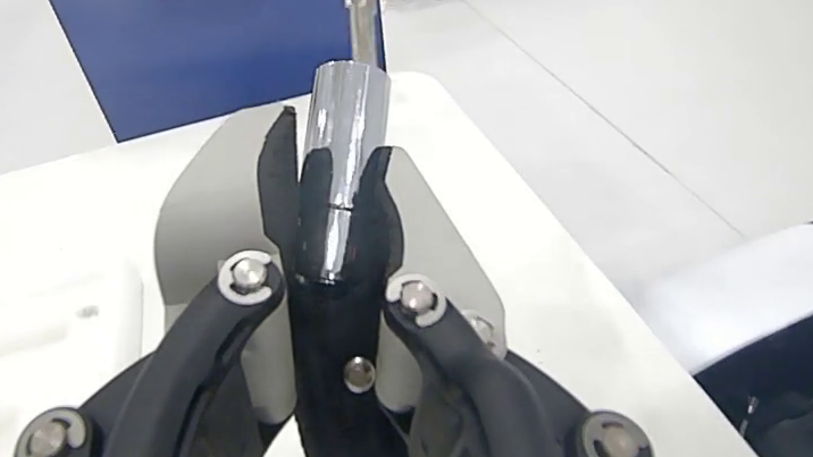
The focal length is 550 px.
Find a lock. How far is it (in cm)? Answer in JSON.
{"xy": [343, 144], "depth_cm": 12.0}
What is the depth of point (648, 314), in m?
0.692
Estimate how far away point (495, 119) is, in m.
1.689
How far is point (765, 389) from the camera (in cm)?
64.6
